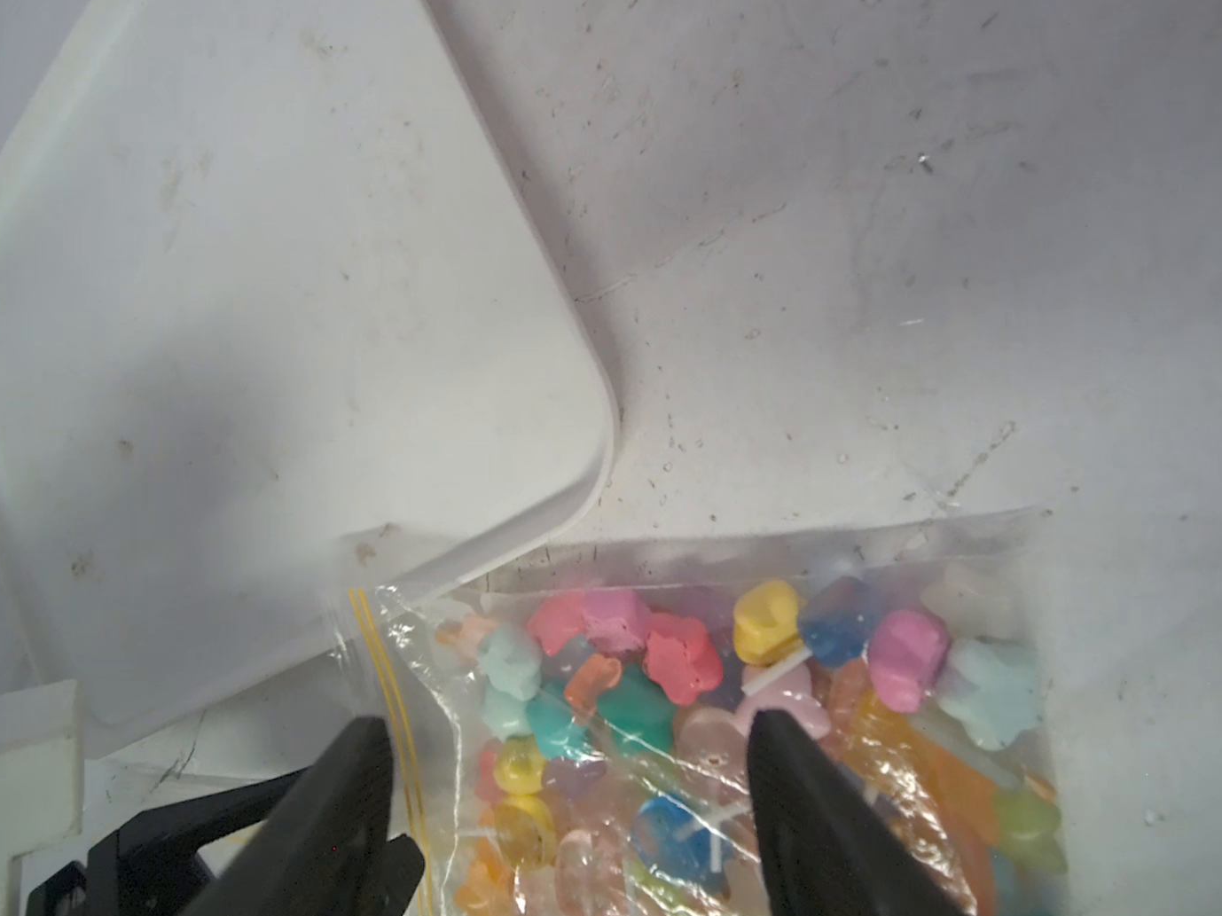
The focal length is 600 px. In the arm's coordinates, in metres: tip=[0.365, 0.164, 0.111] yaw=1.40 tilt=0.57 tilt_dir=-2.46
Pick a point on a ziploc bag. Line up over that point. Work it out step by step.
Ziploc bag: at (600, 686)
Spot straight below the gripper: (708, 557)
Gap right in the picture ≈ -0.029 m
Gap up in the picture ≈ -0.038 m
Picture right, in the arm's axes = (cos(yaw), sin(yaw)) = (cos(1.40), sin(1.40)) = (0.170, 0.985)
Picture up, in the arm's axes = (-sin(yaw), cos(yaw)) = (-0.985, 0.170)
Move = gap right × picture right + gap up × picture up = -0.029 × (0.170, 0.985) + (-0.038) × (-0.985, 0.170) = (0.033, -0.035) m
Goal = tip + move = (0.365, 0.164) + (0.033, -0.035) = (0.398, 0.129) m
Distance to move = √(0.033² + (-0.035)²) = 0.048 m
Already lined up (within 0.02 m)? 0.048 ≥ 0.02, so no
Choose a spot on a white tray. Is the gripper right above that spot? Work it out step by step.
White tray: at (263, 368)
Spot straight below the gripper: (708, 557)
Gap right in the picture ≈ -0.184 m
Gap up in the picture ≈ 0.050 m
Picture right, in the arm's axes = (cos(yaw), sin(yaw)) = (cos(1.40), sin(1.40)) = (0.170, 0.985)
Picture up, in the arm's axes = (-sin(yaw), cos(yaw)) = (-0.985, 0.170)
Move = gap right × picture right + gap up × picture up = -0.184 × (0.170, 0.985) + 0.050 × (-0.985, 0.170) = (-0.081, -0.173) m
Goal = tip + move = (0.365, 0.164) + (-0.081, -0.173) = (0.284, -0.009) m
Distance to move = √((-0.081)² + (-0.173)²) = 0.191 m
Lined up (within 0.02 m)? 0.191 ≥ 0.02, so no
